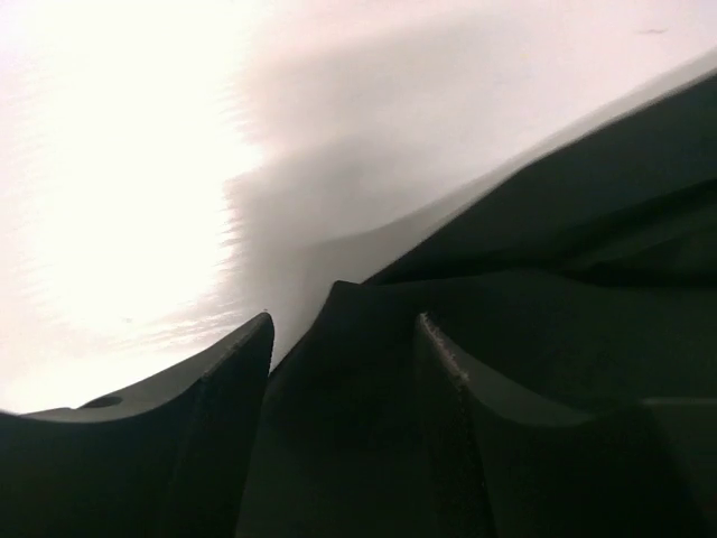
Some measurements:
Say how far the tool tip is from the shorts seen at (x=583, y=280). [cm] 10.0 centimetres
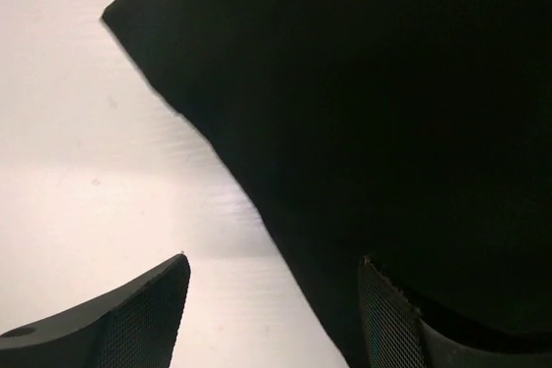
Say how far the tool tip is from the shorts seen at (x=415, y=126). [cm] 8.1 centimetres
